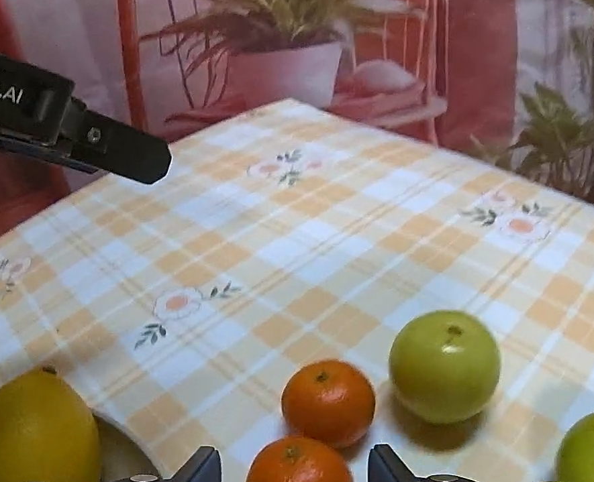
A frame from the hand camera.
distance camera pixel (x=89, y=98)
Answer in inches. Tell me briefly.
Answer: That's 23.2 inches.
If I'm looking through this camera, how far away is pixel (x=370, y=354)? Answer in inches. Tell me briefly.
Answer: 9.3 inches, roughly.
Distance from the lemon seen at (x=34, y=440) to the bowl seen at (x=130, y=440)? Answer in inches. Tell me briefly.
Answer: 1.5 inches
From pixel (x=566, y=58), how far is pixel (x=38, y=469)? Answer in inches. Tell me briefly.
Answer: About 31.1 inches apart.
Which has the lower depth value, the lemon seen at (x=34, y=440) or pixel (x=445, y=194)? Tell me briefly.
Answer: The lemon seen at (x=34, y=440) is closest.
Check if pixel (x=38, y=469) is closer to camera than the bowl seen at (x=130, y=440). Write 1 for yes and 0 for no.
Answer: 1
Which one is less deep in the scene, pixel (x=186, y=434) or pixel (x=566, y=58)? Tell me briefly.
Answer: Pixel (x=186, y=434) is closest.
Estimate the distance between the camera and pixel (x=231, y=440). Answer in inches. Tell me briefly.
Answer: It's about 8.0 inches away.
